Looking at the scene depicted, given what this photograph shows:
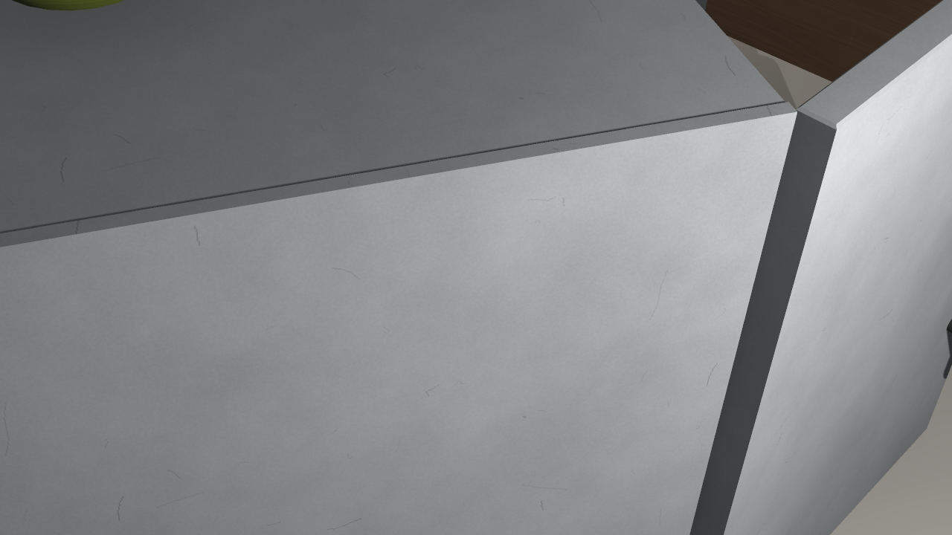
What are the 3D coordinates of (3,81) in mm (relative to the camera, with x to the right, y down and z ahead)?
(-132, -52, 409)

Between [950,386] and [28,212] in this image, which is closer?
[28,212]

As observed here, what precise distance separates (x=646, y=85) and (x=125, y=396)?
17.4 cm

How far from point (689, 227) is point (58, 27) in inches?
7.75

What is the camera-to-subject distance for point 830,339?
1.717ft

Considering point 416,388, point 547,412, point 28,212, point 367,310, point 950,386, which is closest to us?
point 28,212

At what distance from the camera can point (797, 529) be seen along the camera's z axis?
630 mm

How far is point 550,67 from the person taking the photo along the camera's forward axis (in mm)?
433

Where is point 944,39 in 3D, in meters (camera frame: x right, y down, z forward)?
(0.148, -0.072, 0.460)

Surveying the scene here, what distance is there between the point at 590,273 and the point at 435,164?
7.0cm

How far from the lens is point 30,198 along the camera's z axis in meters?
0.371

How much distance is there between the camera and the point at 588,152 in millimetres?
404

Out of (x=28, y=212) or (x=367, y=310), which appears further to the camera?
(x=367, y=310)

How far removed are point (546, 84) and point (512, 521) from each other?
0.162 m

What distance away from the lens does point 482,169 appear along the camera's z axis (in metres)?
0.394

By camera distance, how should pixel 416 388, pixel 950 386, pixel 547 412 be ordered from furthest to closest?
pixel 950 386, pixel 547 412, pixel 416 388

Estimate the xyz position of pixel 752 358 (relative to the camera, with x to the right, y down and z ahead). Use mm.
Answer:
(92, 30, 487)

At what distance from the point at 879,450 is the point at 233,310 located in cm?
38.9

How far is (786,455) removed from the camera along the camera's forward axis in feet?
1.820

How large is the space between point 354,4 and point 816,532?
34.9 cm

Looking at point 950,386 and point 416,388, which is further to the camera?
point 950,386

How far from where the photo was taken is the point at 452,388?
17.66 inches

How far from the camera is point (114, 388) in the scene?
399 mm
